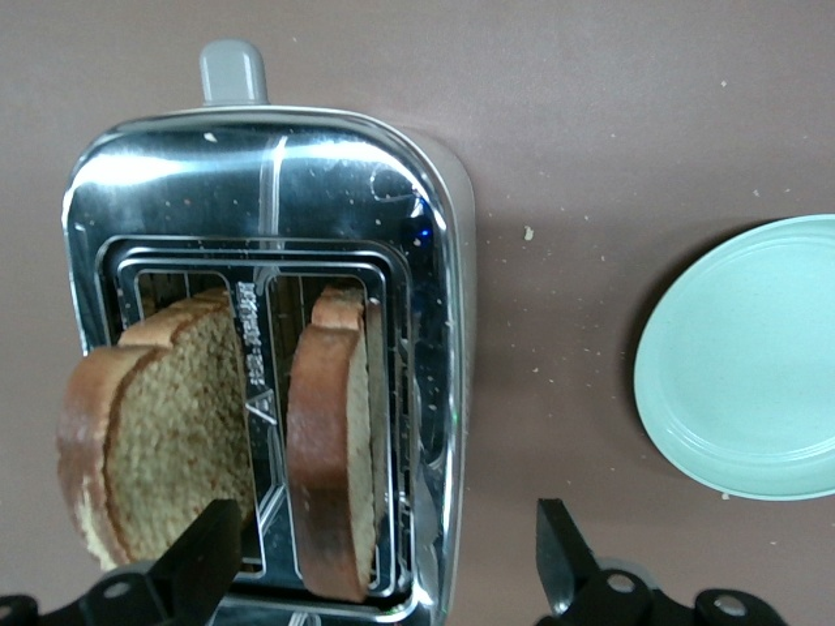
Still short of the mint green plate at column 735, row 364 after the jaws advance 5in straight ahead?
Yes.
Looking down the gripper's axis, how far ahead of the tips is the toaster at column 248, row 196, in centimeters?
1.4cm.
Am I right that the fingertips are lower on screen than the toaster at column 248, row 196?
Yes.
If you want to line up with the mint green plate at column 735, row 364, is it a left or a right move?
Right.
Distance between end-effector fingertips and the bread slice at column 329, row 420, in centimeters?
3.8cm.
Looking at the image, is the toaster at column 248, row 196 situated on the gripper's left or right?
Left.
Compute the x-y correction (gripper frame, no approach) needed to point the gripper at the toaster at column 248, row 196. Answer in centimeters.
4.8cm left, 10.2cm up.
